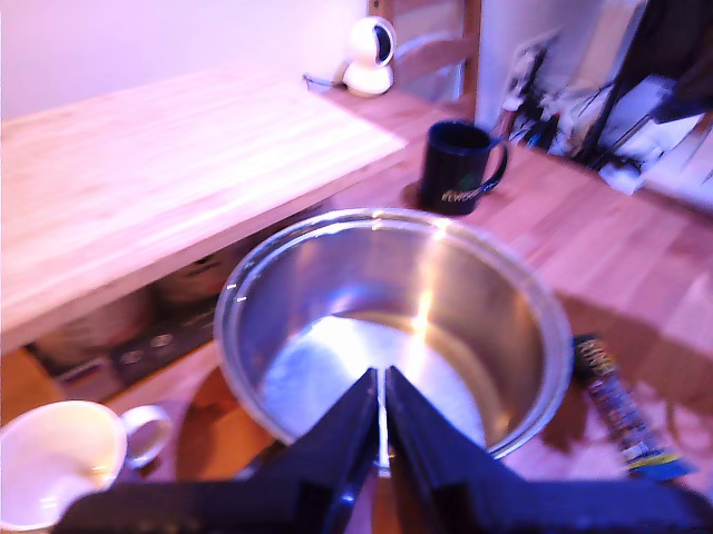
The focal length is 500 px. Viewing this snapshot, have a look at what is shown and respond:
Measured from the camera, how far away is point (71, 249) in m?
0.366

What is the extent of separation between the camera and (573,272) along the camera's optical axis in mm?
583

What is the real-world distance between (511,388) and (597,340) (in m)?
0.142

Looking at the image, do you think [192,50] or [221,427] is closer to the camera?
[221,427]

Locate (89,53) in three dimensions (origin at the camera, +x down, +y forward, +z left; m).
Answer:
(-0.255, 0.575, 0.317)

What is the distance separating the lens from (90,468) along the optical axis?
0.323m

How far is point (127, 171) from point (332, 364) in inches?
9.74

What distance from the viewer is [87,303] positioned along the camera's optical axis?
336mm

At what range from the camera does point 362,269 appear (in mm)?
464

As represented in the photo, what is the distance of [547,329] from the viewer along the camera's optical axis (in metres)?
0.364

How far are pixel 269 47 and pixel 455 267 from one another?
52.9 cm

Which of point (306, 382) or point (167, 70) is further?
point (167, 70)

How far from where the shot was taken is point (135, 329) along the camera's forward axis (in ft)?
1.421

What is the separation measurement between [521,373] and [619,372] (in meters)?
0.152

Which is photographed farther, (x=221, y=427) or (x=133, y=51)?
(x=133, y=51)

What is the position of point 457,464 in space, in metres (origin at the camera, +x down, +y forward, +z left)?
(0.031, 0.084, -0.015)

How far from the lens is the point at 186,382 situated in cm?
43.3
